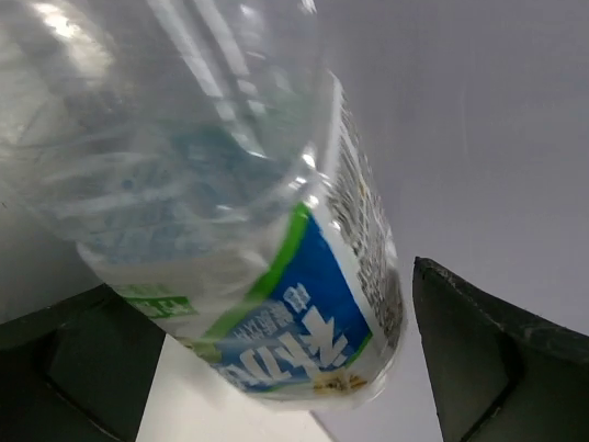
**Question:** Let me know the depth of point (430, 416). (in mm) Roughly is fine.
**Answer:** 294 mm

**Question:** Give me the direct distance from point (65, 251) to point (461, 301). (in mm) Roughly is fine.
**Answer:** 106 mm

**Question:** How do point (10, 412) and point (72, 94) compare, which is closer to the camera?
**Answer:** Point (10, 412)

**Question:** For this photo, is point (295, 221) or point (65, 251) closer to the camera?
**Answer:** Point (295, 221)

